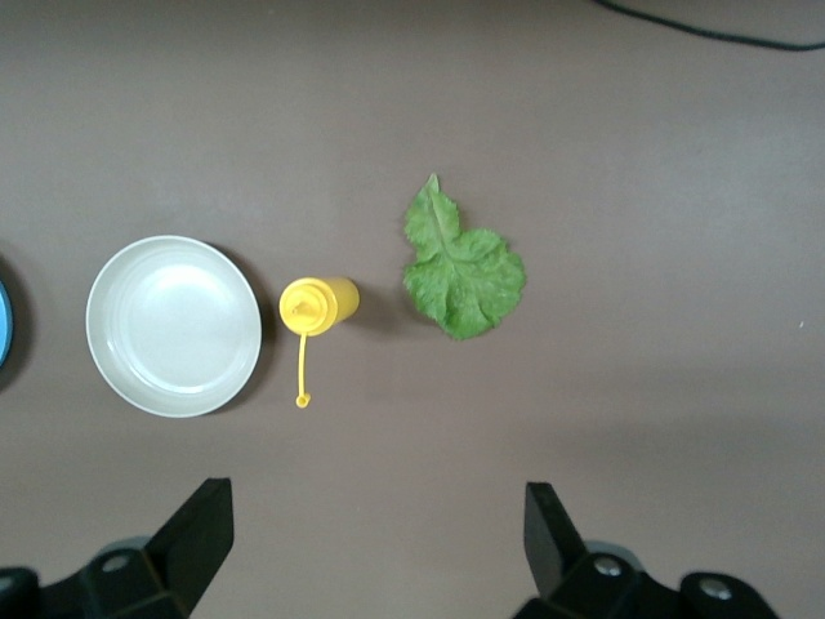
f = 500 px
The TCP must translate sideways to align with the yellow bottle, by 0.07 m to the left.
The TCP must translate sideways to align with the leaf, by 0.07 m to the right.
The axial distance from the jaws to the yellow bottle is 0.24 m.
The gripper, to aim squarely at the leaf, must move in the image up.
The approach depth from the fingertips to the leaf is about 0.37 m.
